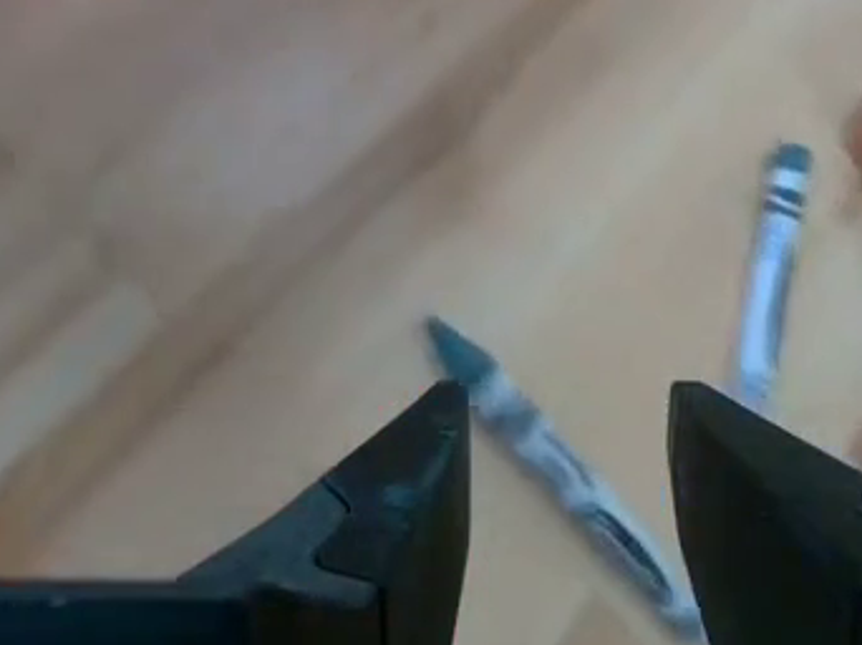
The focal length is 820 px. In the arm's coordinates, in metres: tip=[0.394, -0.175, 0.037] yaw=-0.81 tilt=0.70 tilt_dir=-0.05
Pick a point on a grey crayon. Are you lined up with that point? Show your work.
Grey crayon: at (512, 422)
Going straight down, the gripper lands at: (431, 411)
Offset right in the image ~ 0.017 m
Offset up in the image ~ -0.002 m
Image right, in the arm's axes = (cos(yaw), sin(yaw)) = (cos(-0.81), sin(-0.81)) = (0.689, -0.724)
Image up, in the arm's axes = (-sin(yaw), cos(yaw)) = (0.724, 0.689)
Move = offset right * image right + offset up * image up = 0.017 * (0.689, -0.724) + (-0.002) * (0.724, 0.689) = (0.010, -0.014) m
New position = tip + move = (0.394, -0.175) + (0.010, -0.014) = (0.404, -0.189) m
Length of the move = sqrt(0.010**2 + (-0.014)**2) = 0.017 m
Lined up (within 0.02 m)? 0.017 < 0.02, so yes
